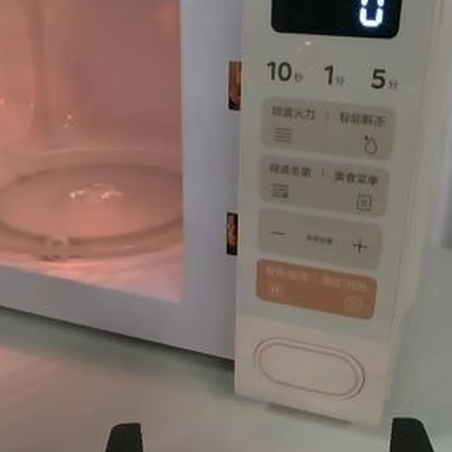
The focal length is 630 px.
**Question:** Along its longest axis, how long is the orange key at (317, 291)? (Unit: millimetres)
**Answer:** Approximately 58 millimetres.

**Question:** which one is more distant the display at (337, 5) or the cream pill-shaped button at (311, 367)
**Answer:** The cream pill-shaped button, it's more distant.

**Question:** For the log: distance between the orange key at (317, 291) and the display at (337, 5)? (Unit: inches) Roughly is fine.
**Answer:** Close to 5 inches.

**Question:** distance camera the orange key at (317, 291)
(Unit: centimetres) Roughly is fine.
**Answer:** Close to 31 centimetres.

